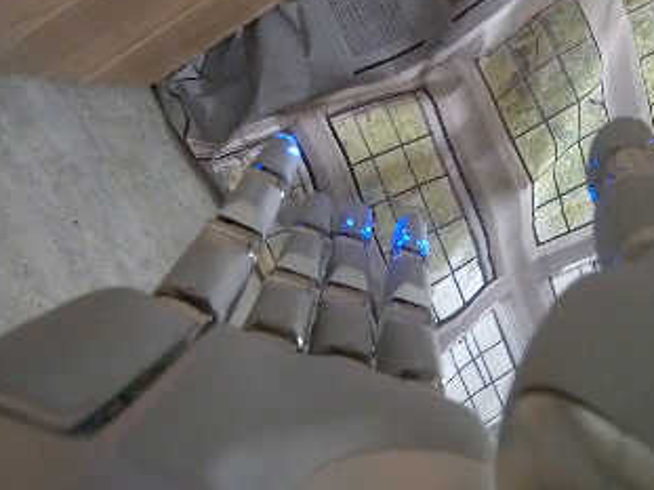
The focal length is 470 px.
What's the spatial distance between point 303,11 and point 49,219, in mm? Reply in plain English.
It comes to 476 millimetres.
Depth reading at point 196,175, in mm? Reply in plain English.
That's 843 millimetres.
Hey, which is nearer the camera, point 165,177 or point 49,219? Reply in plain English.
Point 49,219 sits closer.
Where along the depth axis is point 202,221, counting from the camera, in mm? Reply in plain English.
I'd estimate 793 millimetres.
How far is point 123,106 away from point 165,177, in mm? Reply in plain English.
Looks like 109 millimetres.
Determine the distance from point 202,221 to point 526,7. I need it in mm. Reply in plain English.
I get 598 millimetres.
